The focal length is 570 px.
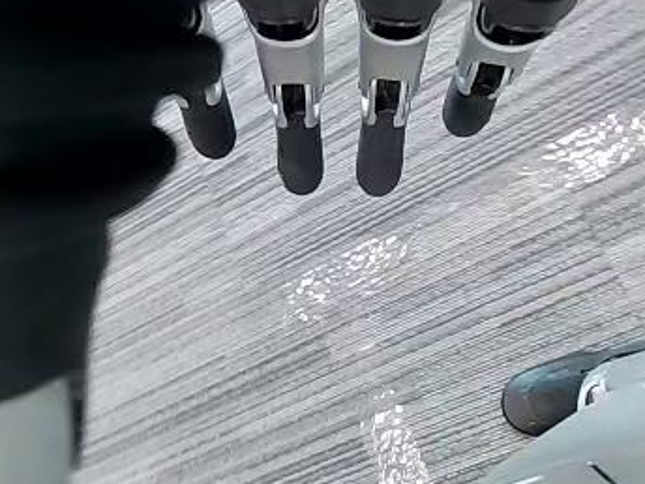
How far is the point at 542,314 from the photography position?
53.9 centimetres

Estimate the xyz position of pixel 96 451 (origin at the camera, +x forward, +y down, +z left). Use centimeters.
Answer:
(72.7, 25.8, 27.9)

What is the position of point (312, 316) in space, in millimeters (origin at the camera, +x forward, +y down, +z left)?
(627, 81, 11)

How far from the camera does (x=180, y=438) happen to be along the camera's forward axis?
2.229ft

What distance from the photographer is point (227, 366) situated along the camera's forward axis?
2.177ft

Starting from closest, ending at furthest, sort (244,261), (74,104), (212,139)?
(74,104) → (212,139) → (244,261)

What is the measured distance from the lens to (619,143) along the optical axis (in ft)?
1.737

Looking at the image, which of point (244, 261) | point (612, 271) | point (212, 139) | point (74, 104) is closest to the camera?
point (74, 104)

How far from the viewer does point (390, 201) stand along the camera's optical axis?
1.982 feet

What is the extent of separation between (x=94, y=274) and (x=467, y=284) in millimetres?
534

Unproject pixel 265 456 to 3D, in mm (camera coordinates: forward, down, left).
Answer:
(636, 234, 62)

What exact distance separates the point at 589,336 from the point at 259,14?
51.8 cm

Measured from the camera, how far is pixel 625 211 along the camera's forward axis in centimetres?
52.1

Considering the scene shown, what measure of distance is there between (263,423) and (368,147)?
0.535m

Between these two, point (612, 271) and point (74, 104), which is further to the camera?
point (612, 271)

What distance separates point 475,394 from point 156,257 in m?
0.410

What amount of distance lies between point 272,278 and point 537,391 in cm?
30.0

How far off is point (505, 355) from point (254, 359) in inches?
10.82

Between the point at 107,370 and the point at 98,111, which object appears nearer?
the point at 98,111

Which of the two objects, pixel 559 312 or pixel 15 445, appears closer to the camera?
pixel 15 445

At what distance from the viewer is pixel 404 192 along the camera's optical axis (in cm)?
60.0

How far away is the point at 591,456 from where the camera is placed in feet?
0.483

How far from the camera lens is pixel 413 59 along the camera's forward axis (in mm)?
132
